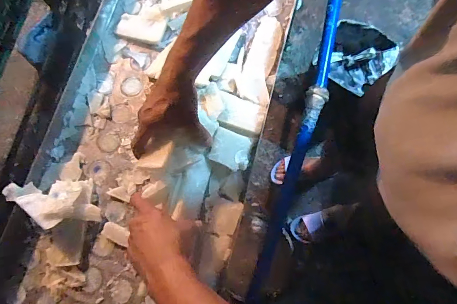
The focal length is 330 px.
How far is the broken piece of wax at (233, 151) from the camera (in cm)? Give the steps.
Opposite edges: (212, 143), (249, 158)
Physical size ~ 6.7 cm
Size in the image = sqrt((249 - 212)**2 + (158 - 143)**2) = 40 px
Distance from the camera = focal length * physical size / size in the image = 330 * 6.7 / 40 = 55.3 cm
